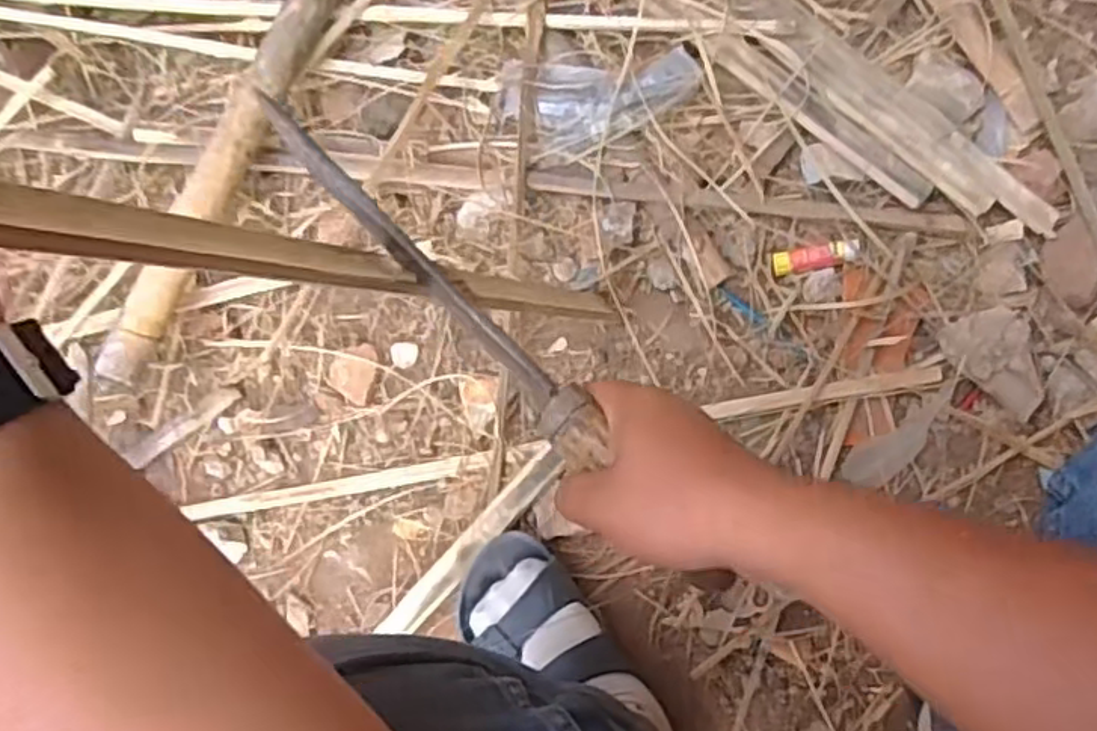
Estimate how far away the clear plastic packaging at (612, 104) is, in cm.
74.4
